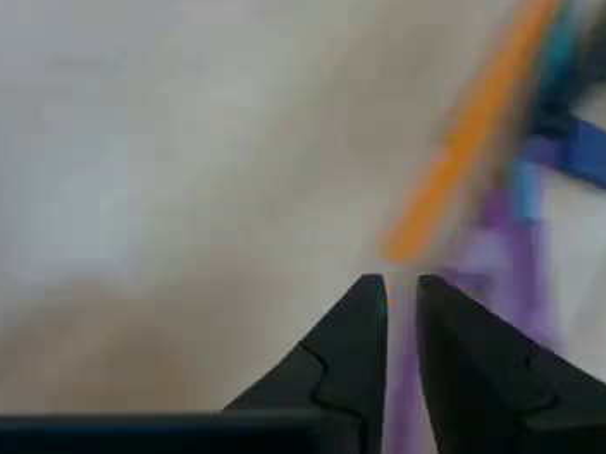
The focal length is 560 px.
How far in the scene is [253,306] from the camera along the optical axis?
0.431 ft

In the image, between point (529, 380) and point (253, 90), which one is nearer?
point (529, 380)

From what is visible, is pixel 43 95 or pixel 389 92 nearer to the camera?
pixel 43 95

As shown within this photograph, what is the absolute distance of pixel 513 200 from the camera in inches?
6.68

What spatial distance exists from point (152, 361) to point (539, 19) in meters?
0.172

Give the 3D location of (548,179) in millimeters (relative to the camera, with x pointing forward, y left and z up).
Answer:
(191, -88, 17)

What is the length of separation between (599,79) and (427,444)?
0.148 metres

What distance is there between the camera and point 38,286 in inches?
4.28

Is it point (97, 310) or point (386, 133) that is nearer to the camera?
point (97, 310)

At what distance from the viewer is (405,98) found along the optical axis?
0.517 feet

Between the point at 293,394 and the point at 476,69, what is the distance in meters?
0.143

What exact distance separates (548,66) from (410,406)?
0.413ft

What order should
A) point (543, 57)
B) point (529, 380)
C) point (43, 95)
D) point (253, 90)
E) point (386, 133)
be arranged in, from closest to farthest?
point (529, 380)
point (43, 95)
point (253, 90)
point (386, 133)
point (543, 57)

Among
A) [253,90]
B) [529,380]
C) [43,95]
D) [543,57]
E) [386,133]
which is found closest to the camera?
[529,380]

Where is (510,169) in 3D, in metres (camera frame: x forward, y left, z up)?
(0.175, -0.068, 0.019)

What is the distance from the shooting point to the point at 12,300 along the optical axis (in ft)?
0.349

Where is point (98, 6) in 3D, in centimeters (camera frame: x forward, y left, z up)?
(11.5, 4.1, 4.5)

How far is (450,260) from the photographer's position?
15.9 cm

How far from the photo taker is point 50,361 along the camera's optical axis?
11.0 cm

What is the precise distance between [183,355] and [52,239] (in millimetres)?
36

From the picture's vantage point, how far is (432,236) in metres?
0.162

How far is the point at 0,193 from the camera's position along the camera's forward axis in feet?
0.347

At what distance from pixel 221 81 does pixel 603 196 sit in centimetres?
16.2
